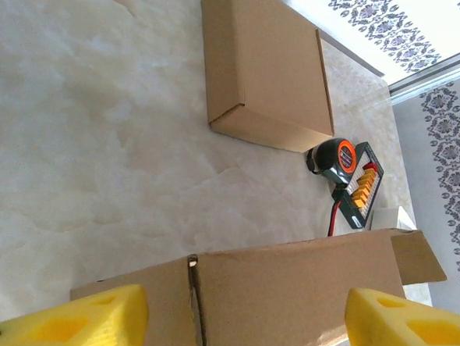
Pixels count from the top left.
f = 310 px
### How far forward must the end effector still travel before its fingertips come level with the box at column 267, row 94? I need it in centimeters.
24.2

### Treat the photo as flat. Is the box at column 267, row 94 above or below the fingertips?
above

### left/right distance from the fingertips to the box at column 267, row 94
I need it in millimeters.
right by 20

